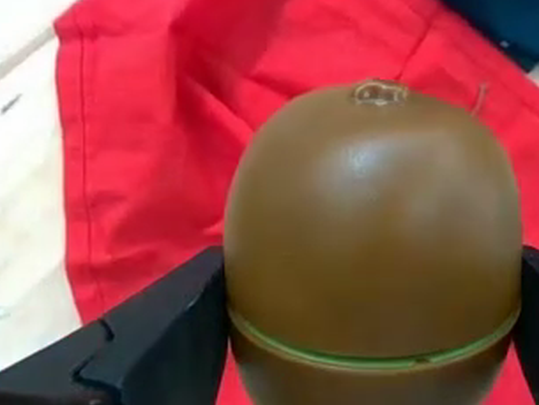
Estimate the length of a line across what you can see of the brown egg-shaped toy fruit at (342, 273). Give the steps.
Real span ≈ 4.7 cm
Edges: (225, 273), (520, 273)
Span in the image = 520 − 225 = 295 px
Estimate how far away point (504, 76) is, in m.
0.357
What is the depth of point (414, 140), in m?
0.084
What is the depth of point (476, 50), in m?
0.352
